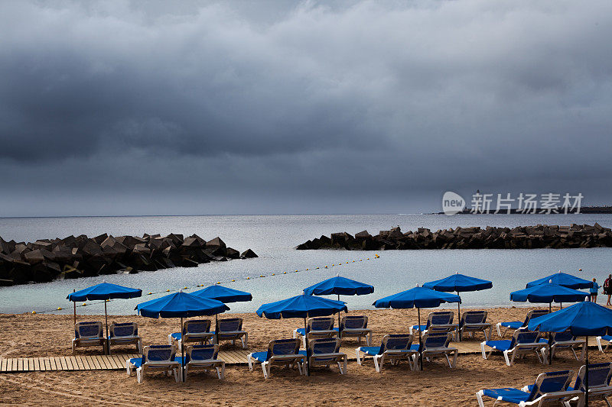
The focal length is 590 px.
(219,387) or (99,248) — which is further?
(99,248)

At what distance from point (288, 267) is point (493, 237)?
32.8 metres

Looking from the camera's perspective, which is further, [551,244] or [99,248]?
[551,244]

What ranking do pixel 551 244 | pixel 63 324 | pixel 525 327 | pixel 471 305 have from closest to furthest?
pixel 525 327, pixel 63 324, pixel 471 305, pixel 551 244

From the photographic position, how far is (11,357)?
14.5 meters

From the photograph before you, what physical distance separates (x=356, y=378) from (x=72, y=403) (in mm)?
5474

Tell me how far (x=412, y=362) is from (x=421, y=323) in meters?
6.47

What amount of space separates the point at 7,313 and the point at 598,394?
75.4ft

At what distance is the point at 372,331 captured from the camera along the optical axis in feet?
59.2

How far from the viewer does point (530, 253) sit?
197 feet

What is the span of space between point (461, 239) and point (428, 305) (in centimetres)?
6033

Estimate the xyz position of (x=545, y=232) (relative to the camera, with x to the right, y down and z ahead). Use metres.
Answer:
(29.73, 3.62, 73.88)

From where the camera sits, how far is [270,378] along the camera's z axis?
1238cm

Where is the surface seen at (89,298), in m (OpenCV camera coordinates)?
(-5.61, 2.47, 15.35)

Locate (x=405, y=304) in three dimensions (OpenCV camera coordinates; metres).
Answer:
(2.21, 2.23, 13.14)

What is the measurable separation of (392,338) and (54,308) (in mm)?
18805

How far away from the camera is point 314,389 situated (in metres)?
11.5

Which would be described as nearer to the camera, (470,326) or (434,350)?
(434,350)

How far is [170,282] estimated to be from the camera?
38.2 m

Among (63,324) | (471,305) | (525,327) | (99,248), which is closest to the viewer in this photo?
(525,327)

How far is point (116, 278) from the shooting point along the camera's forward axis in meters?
40.2

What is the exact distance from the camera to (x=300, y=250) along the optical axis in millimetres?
70188

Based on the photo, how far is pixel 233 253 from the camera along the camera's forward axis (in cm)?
5753
